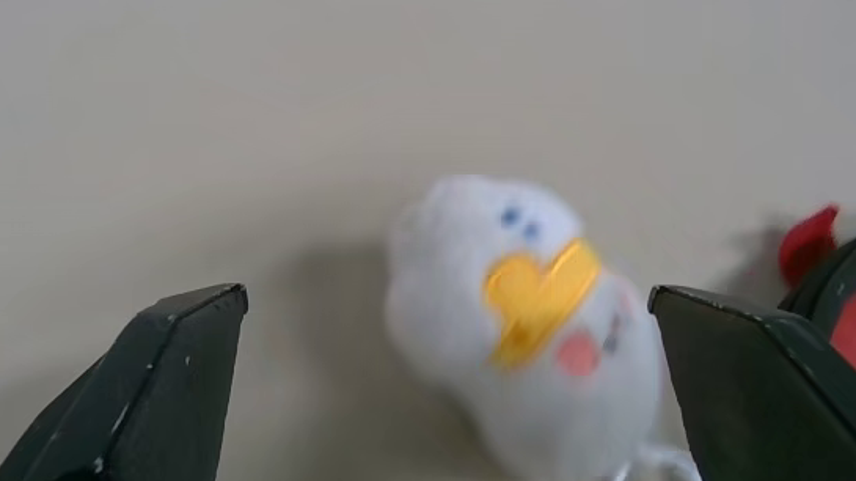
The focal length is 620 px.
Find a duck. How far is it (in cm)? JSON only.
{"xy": [526, 319], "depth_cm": 12.3}
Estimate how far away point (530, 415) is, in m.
0.125
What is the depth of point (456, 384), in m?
0.130
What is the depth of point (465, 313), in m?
0.124
